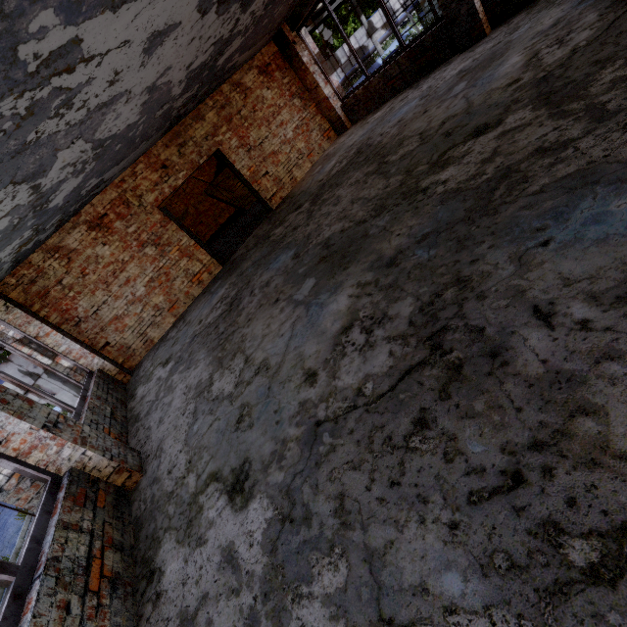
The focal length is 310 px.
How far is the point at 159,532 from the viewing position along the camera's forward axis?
2.74 meters

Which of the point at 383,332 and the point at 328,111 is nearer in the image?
the point at 383,332

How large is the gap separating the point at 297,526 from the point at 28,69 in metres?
4.13

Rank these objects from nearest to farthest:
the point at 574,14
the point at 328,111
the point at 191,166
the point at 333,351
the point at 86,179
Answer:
the point at 333,351 → the point at 574,14 → the point at 86,179 → the point at 191,166 → the point at 328,111

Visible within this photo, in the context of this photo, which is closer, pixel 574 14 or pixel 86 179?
pixel 574 14

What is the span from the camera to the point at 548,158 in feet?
8.39

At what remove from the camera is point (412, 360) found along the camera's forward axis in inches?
83.4

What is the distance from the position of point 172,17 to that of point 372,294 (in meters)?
4.21

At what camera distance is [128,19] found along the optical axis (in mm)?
3184

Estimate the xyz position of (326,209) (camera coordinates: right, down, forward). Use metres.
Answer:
(0.25, -1.94, 5.84)

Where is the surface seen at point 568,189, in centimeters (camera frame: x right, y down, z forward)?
(178, -87, 219)

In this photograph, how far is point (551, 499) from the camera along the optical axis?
1.21 meters

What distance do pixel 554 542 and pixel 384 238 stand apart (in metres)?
2.93

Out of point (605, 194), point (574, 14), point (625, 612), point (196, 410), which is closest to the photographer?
point (625, 612)

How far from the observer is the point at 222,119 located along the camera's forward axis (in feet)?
28.3

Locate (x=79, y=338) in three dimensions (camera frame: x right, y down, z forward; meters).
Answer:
(-5.51, 0.59, 7.39)

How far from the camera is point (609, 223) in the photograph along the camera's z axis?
5.94ft

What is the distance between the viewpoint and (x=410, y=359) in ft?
7.00

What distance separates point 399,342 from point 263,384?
1550 millimetres

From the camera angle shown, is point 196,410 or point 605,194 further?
point 196,410

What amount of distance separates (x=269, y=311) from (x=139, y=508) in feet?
8.65

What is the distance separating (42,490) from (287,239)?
16.5 ft

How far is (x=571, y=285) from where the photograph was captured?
1.72 metres
